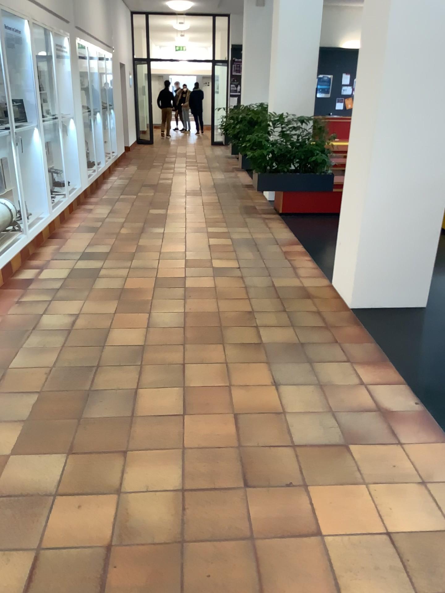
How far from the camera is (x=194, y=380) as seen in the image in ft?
9.06

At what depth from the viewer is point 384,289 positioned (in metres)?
3.70

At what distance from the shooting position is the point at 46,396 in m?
2.57

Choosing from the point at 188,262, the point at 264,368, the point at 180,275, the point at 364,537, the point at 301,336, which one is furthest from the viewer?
the point at 188,262

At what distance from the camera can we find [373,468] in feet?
6.97

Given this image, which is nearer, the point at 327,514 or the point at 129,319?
the point at 327,514

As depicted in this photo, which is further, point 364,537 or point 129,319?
point 129,319

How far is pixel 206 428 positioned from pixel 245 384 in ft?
1.46

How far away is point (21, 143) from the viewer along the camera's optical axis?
451 cm

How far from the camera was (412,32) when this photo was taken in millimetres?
3070

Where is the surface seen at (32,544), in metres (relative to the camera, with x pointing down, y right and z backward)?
(0.90, -0.67, -1.73)

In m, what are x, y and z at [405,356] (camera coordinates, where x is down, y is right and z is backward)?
(0.42, 1.15, -3.06)

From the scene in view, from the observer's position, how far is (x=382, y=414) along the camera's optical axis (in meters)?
2.48

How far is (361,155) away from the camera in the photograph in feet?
11.1

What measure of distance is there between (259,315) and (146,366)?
1.03 meters

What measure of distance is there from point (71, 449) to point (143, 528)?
569mm

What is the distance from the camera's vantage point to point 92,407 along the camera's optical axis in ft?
8.16

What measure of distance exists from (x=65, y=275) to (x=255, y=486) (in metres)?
2.83

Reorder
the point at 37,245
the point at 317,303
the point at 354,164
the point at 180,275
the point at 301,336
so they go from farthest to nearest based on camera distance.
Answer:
the point at 37,245
the point at 180,275
the point at 317,303
the point at 354,164
the point at 301,336

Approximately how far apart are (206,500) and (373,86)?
269cm

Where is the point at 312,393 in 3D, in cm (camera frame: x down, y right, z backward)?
(56, 49, -265)

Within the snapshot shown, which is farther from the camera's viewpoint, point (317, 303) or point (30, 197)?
point (30, 197)

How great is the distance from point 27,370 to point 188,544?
152 centimetres
